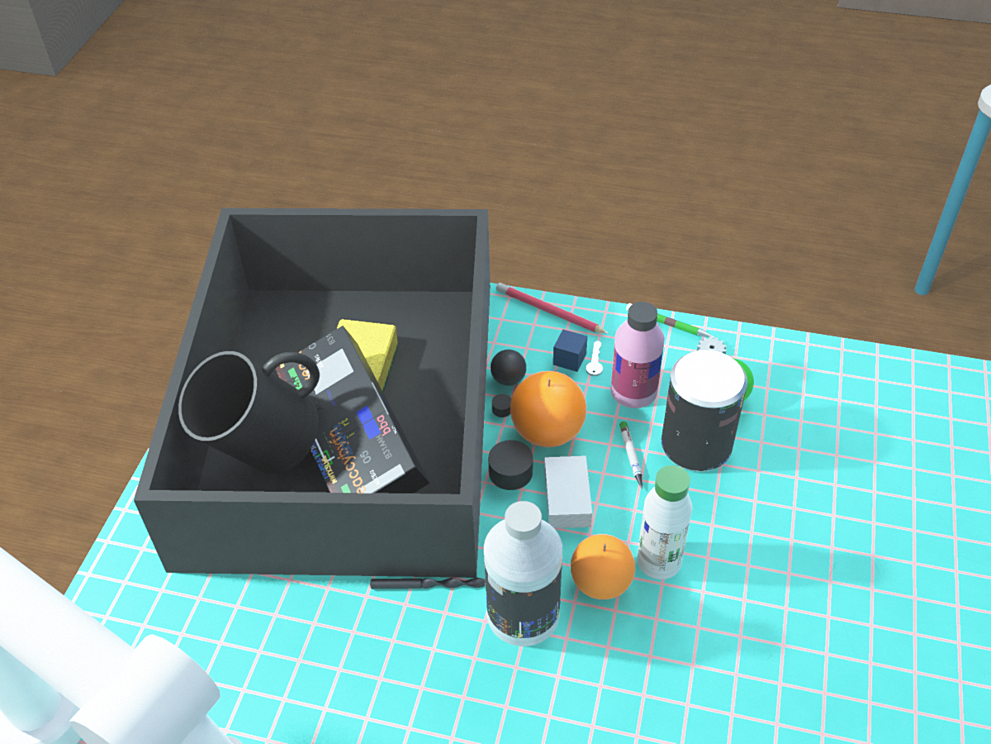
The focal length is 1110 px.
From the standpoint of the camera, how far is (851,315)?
2194 millimetres

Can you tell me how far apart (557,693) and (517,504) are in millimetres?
186

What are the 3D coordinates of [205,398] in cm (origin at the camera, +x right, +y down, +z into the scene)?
(-28.1, 2.6, 107.1)

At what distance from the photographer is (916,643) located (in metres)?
1.001

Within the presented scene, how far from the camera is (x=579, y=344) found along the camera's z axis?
1217 millimetres

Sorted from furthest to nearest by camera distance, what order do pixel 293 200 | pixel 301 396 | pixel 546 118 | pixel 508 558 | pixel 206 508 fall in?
pixel 546 118
pixel 293 200
pixel 301 396
pixel 206 508
pixel 508 558

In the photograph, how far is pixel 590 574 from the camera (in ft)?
3.288

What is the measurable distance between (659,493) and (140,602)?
497 millimetres

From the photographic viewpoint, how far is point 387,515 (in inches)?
38.65

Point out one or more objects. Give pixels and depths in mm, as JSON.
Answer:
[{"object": "pen", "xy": [680, 325], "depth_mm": 1263}]

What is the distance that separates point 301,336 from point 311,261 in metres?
0.089

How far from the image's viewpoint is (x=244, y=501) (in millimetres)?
973

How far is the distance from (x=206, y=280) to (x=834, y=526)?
0.688 m

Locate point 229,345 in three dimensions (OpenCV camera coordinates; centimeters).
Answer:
(-29.9, -2.9, 123.9)

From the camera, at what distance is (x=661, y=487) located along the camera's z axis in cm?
96.2

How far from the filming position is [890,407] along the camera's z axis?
1.187m

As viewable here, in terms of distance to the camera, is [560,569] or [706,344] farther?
[706,344]

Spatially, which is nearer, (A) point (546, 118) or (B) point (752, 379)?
(B) point (752, 379)
